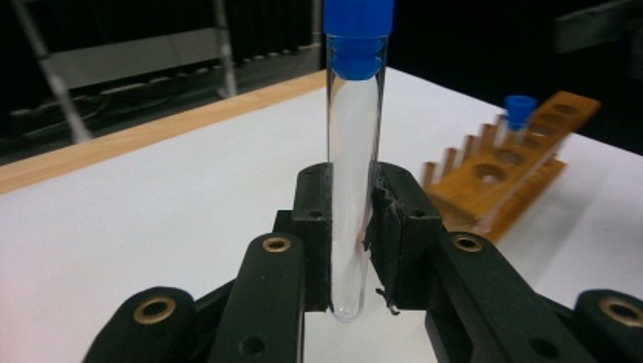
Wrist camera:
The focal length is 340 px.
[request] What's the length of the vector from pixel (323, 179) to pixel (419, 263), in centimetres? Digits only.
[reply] 3.3
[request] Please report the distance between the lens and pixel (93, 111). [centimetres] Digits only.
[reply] 175.6
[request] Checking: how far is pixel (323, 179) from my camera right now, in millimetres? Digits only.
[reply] 92
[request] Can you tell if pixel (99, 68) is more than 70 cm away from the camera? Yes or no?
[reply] Yes
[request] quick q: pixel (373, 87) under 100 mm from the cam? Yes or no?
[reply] Yes
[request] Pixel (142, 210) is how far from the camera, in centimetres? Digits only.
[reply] 30.6
